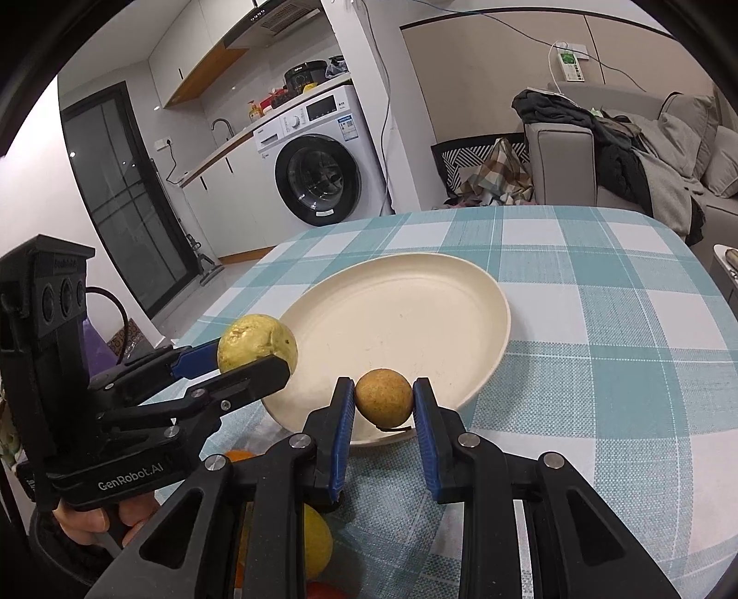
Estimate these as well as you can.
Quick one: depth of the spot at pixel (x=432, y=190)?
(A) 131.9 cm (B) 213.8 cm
A
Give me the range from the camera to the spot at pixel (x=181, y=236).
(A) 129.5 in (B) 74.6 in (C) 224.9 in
B
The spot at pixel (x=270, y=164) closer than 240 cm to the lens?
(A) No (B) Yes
B
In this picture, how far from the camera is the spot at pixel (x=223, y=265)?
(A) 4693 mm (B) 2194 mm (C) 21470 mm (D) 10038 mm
B
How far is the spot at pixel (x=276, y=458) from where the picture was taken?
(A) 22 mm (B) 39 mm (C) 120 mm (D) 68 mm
D
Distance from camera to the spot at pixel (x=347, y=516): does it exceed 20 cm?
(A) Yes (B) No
B
